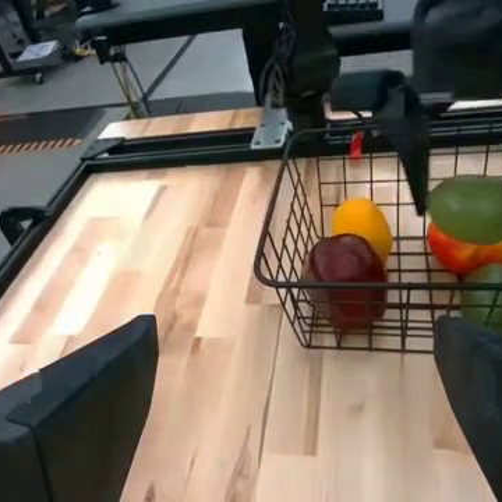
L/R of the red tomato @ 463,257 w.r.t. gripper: right
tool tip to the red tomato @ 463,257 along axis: 30 cm
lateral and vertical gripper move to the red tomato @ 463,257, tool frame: right 18 cm and down 9 cm
